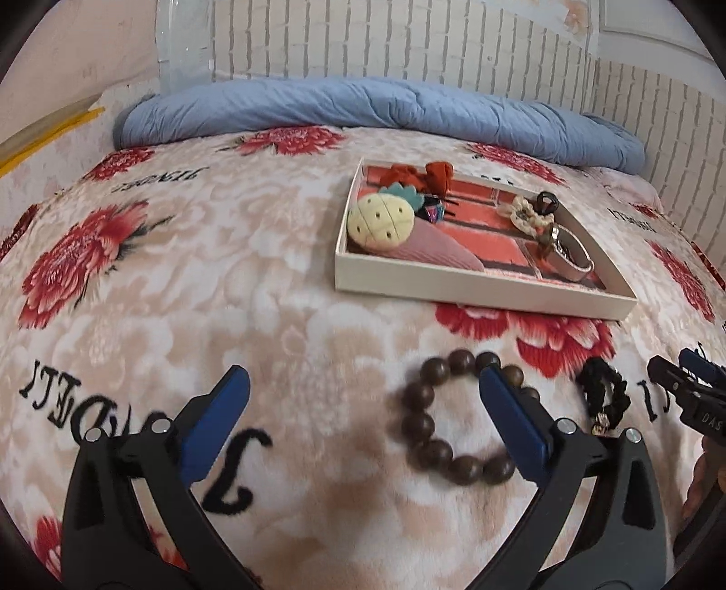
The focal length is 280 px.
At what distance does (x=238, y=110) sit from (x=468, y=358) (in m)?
0.803

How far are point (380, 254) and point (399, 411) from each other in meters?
0.140

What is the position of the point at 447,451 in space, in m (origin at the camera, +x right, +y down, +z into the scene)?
(0.045, 0.086, 0.127)

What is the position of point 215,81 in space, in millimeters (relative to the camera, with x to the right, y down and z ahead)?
(-636, -894, 833)

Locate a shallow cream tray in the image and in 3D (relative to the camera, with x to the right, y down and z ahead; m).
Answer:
(477,291), at (0.088, 0.002, 0.204)

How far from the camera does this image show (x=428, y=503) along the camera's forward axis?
11.3cm

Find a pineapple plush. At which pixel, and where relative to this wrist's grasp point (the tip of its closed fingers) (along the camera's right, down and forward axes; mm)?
[380, 221], offset (15, -91, 98)

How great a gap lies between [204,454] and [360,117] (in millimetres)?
793

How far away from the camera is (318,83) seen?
2.099 feet

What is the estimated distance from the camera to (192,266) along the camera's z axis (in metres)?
0.229

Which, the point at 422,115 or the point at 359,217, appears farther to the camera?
the point at 422,115

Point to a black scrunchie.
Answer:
[606, 395]

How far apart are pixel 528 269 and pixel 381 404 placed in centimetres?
21.6

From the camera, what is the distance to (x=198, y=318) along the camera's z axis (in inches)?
7.34

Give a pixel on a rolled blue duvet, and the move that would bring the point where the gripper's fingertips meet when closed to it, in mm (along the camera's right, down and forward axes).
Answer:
(363, 107), offset (2, -526, 515)

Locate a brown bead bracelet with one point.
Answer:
[449,413]

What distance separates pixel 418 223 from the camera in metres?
0.247

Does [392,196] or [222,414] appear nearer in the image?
[222,414]

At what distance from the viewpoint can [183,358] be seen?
0.527 ft

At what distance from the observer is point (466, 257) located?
0.792ft

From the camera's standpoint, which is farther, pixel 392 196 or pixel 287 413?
pixel 392 196

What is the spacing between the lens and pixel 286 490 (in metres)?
0.114
